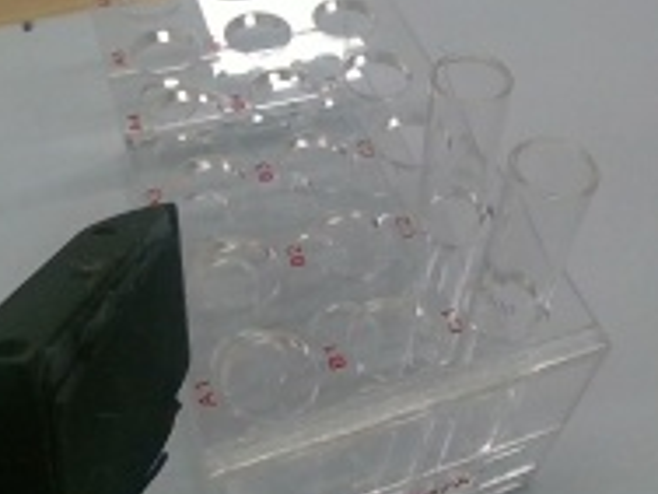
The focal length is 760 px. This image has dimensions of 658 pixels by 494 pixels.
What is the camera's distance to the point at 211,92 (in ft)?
0.611

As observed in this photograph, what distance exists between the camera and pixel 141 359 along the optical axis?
0.083 meters

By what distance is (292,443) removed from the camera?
131mm

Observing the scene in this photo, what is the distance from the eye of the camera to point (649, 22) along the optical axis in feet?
1.058

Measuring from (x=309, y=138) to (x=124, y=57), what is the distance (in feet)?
0.176

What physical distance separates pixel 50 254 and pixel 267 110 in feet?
0.329

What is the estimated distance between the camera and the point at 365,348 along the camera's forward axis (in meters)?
0.143

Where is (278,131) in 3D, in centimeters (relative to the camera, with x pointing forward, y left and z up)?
(17.9, 1.2, 2.7)

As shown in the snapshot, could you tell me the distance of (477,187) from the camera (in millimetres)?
165

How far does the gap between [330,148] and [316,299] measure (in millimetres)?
42

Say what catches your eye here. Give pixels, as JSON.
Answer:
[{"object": "clear acrylic tube rack", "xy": [348, 306]}]

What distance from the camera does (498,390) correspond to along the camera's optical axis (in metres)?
0.142

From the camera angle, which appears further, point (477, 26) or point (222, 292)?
point (477, 26)

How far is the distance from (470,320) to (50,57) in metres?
0.225

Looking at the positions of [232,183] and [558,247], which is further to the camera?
[232,183]

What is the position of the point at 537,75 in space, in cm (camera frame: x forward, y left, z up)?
(29.9, -8.4, 6.9)

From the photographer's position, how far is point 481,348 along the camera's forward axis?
142 mm

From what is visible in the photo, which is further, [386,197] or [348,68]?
[348,68]
